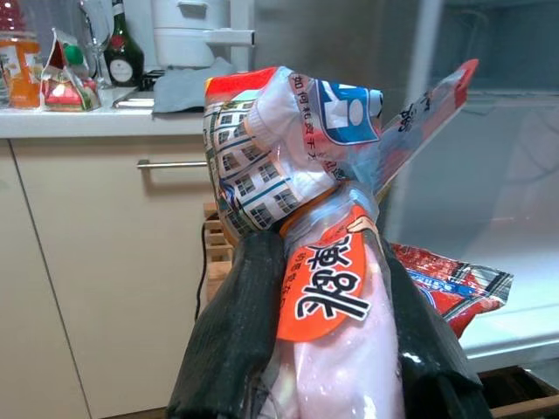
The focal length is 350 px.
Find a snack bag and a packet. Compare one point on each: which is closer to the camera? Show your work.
Snack bag: pixel (288, 134), depth ≈ 8.0 cm
Packet: pixel (68, 89), depth ≈ 54.6 cm
Depths: 8.0 < 54.6
Closer: snack bag
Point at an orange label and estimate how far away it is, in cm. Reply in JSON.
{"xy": [325, 272], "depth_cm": 6.5}
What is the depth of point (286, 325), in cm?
6.1
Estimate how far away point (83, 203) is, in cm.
61.5
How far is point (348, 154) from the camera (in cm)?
8.1
